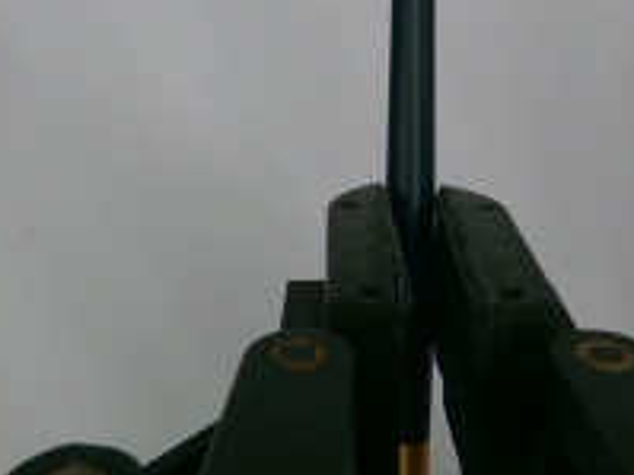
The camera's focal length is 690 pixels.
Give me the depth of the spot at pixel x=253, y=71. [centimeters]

The spot at pixel x=253, y=71 sits about 20.2 centimeters away.

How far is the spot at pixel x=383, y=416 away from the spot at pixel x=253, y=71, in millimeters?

My estimate is 143 millimeters.

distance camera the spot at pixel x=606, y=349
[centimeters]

Roughly 7.3 centimeters from the viewpoint.

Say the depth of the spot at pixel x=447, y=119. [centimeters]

It's roughly 19.4 centimeters from the lens.

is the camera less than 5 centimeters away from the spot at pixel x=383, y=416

No.

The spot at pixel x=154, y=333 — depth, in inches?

I'd say 7.8 inches.

